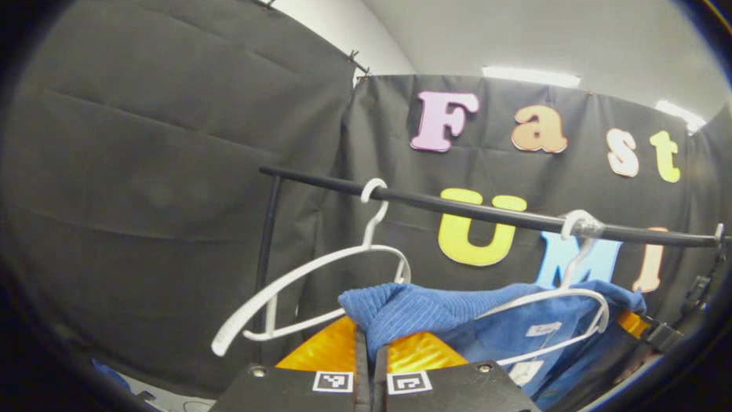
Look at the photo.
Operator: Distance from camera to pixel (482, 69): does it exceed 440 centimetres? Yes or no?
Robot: no
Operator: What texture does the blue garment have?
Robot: ribbed, like corduroy
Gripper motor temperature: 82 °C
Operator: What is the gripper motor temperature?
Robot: 82 °C
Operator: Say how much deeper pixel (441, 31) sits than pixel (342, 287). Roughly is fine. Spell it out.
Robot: one hundred six centimetres
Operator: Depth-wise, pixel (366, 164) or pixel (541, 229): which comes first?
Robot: pixel (541, 229)
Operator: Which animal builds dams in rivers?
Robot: the beaver
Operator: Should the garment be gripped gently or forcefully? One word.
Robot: Gently
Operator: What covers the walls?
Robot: black fabric or sheeting
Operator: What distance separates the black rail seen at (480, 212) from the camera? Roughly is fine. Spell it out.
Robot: twenty-five centimetres
